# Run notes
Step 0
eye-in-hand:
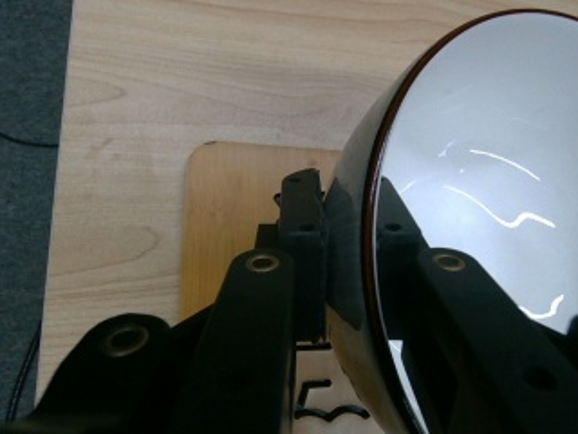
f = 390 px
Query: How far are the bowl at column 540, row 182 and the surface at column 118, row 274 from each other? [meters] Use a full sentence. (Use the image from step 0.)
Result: distance from the bowl at column 540, row 182 to the surface at column 118, row 274 is roughly 0.182 m
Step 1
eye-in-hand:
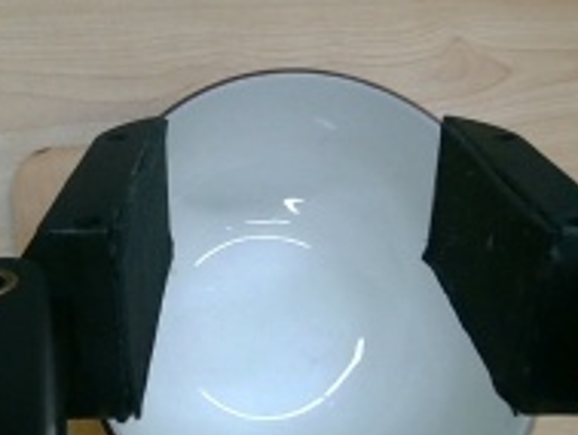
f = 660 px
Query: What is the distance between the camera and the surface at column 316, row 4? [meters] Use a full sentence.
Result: From the viewpoint of this photo, the surface at column 316, row 4 is 0.266 m away.
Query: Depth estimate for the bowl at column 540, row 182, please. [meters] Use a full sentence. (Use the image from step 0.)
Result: The distance between the lens and the bowl at column 540, row 182 is 0.163 m.
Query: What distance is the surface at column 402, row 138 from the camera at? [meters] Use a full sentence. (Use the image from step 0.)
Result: The distance between the lens and the surface at column 402, row 138 is 0.145 m.
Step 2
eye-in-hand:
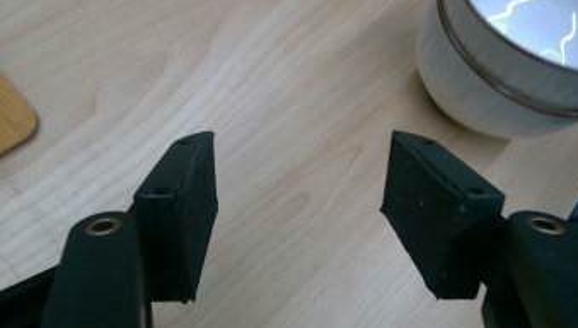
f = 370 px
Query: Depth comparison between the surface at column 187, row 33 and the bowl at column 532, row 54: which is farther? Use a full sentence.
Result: Of the pair the surface at column 187, row 33 and the bowl at column 532, row 54, the one farther out is the surface at column 187, row 33.
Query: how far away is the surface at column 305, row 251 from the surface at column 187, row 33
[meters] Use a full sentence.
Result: distance from the surface at column 187, row 33 to the surface at column 305, row 251 is roughly 0.163 m
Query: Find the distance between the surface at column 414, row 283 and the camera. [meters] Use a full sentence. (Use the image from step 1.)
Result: The distance between the camera and the surface at column 414, row 283 comes out to 0.213 m.
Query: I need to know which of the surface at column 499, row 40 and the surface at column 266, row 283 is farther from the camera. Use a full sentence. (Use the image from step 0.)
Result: Between the surface at column 499, row 40 and the surface at column 266, row 283, the more distant from the lens is the surface at column 499, row 40.
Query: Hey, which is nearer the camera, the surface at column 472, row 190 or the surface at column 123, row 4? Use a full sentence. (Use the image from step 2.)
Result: Between the surface at column 472, row 190 and the surface at column 123, row 4, the one closer to the camera is the surface at column 472, row 190.
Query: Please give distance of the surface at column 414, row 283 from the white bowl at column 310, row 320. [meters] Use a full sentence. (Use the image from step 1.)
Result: The segment joining the surface at column 414, row 283 and the white bowl at column 310, row 320 has a length of 0.035 m.
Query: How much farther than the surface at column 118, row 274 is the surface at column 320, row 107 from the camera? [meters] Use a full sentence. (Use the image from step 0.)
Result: The range offset of the surface at column 320, row 107 beyond the surface at column 118, row 274 is 0.031 m.
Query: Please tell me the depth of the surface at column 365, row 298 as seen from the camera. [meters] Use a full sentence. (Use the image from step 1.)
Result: The estimated depth of the surface at column 365, row 298 from the camera is 0.218 m.
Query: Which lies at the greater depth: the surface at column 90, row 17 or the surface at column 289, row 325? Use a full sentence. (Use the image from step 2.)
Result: Looking at the surface at column 90, row 17 and the surface at column 289, row 325, the one further back is the surface at column 90, row 17.
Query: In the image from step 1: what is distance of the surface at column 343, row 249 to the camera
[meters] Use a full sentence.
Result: The surface at column 343, row 249 is at a depth of 0.218 m.
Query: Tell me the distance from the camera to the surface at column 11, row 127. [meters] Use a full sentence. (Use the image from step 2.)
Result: The picture puts the surface at column 11, row 127 at a depth of 0.197 m.
